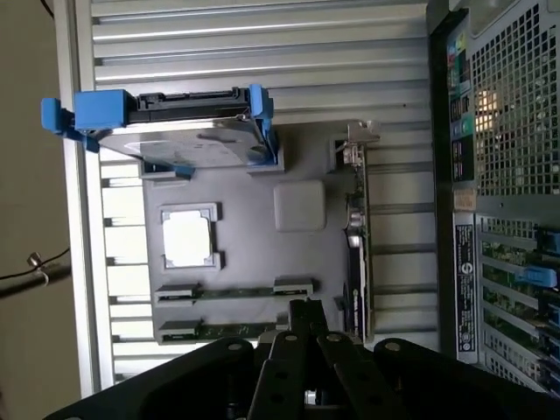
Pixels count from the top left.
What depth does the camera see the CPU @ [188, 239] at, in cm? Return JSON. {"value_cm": 32.0}
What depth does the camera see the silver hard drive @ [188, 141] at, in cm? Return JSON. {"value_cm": 21.4}
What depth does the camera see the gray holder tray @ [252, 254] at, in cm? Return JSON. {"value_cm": 33.1}
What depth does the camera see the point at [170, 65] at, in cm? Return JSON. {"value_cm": 33.8}
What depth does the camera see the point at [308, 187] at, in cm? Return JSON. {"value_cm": 18.9}
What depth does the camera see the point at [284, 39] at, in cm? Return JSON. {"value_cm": 33.3}
